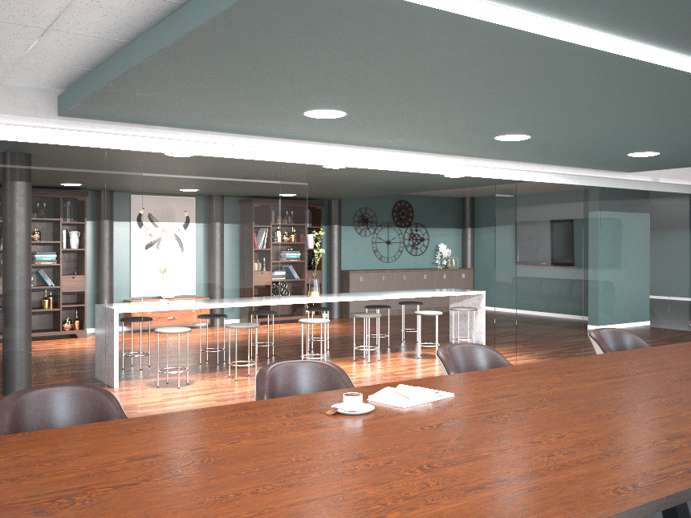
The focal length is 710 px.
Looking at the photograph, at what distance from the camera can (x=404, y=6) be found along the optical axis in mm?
2272

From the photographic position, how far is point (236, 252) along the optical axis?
5054 millimetres

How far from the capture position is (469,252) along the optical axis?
1410cm

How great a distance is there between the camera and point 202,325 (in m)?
4.92

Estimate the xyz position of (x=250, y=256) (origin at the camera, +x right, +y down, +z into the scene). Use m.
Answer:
(-0.68, -0.01, 5.12)

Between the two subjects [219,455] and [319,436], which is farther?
[319,436]

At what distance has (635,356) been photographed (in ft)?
11.8

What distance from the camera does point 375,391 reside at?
272 centimetres

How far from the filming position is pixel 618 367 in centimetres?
326

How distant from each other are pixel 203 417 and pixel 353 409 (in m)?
0.49

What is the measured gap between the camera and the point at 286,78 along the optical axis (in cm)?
328

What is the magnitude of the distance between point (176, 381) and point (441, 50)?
3.03 metres

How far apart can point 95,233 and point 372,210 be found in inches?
346

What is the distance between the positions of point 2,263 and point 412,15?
9.89ft

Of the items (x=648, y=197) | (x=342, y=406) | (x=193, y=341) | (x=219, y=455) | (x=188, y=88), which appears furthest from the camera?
(x=648, y=197)

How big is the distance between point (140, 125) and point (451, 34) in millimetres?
2610

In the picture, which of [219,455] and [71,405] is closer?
[219,455]

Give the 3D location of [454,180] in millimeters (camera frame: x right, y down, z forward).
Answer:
(1282, -929, 8351)

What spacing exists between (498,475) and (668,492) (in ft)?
1.23

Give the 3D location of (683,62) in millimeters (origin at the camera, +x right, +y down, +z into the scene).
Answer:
(1383, -807, 2906)

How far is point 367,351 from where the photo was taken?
27.8 ft

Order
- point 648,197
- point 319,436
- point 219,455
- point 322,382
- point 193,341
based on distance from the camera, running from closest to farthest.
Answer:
point 219,455
point 319,436
point 322,382
point 193,341
point 648,197
